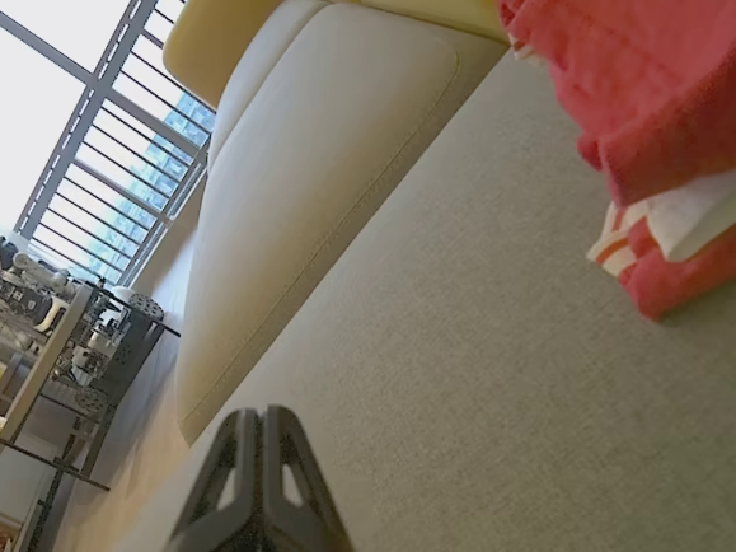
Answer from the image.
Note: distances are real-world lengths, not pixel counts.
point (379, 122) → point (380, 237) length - 293 mm
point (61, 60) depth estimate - 3678 mm
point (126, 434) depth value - 2429 mm
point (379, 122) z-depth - 687 mm
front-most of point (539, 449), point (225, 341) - point (539, 449)
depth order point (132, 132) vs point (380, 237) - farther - point (132, 132)
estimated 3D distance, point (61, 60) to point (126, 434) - 2442 mm
